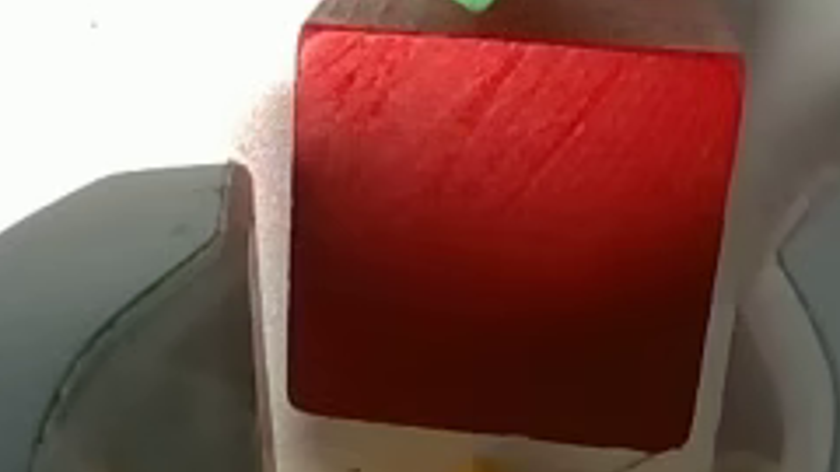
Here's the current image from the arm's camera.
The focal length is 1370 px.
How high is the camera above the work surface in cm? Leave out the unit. 16.4
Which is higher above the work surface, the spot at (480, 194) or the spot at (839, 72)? spot at (480, 194)
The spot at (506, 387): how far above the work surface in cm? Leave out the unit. 4.5
